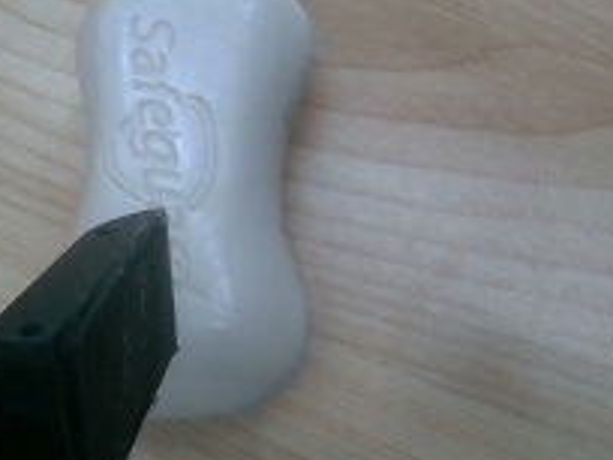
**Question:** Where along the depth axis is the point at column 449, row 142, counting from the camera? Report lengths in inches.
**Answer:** 6.0 in

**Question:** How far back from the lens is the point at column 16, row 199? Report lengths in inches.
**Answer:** 6.2 in

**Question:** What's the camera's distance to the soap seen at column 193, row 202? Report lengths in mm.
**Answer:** 121 mm

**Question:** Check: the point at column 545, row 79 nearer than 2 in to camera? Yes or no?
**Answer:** no

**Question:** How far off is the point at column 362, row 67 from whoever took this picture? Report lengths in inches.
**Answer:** 6.2 in

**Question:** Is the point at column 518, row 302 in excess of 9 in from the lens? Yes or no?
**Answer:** no

